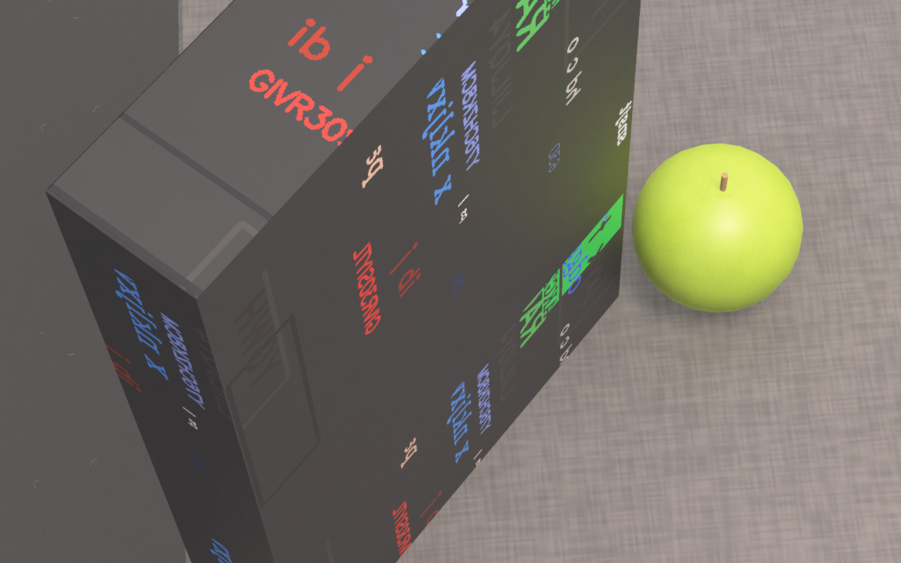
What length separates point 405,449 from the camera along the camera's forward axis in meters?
0.756

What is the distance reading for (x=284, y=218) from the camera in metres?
0.560

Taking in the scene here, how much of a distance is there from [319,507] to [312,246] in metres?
0.153

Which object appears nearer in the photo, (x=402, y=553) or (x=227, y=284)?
(x=227, y=284)

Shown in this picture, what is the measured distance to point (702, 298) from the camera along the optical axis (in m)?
0.838

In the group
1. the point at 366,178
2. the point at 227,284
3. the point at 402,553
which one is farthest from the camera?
the point at 402,553

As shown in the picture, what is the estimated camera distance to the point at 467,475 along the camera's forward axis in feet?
2.753

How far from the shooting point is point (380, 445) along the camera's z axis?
2.397ft

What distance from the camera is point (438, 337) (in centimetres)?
71.7

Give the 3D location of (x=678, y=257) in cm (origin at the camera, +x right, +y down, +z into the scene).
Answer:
(8.6, -0.9, 83.0)

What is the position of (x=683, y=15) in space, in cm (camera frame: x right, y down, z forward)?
(10.0, -11.4, 93.8)

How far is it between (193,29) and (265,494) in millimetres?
332

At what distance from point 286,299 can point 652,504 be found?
0.283m

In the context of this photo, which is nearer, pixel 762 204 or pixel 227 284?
pixel 227 284

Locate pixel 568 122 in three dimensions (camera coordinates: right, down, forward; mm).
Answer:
(38, -51, 703)

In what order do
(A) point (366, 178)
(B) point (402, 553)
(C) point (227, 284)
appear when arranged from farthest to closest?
(B) point (402, 553), (A) point (366, 178), (C) point (227, 284)

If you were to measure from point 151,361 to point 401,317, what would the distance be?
9.1 cm

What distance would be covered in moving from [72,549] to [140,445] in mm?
92

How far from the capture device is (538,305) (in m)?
0.791

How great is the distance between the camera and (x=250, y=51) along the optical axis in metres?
0.576

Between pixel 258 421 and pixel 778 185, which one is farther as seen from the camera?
pixel 778 185

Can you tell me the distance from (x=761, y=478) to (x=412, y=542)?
136 millimetres

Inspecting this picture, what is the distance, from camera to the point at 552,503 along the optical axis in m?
0.836
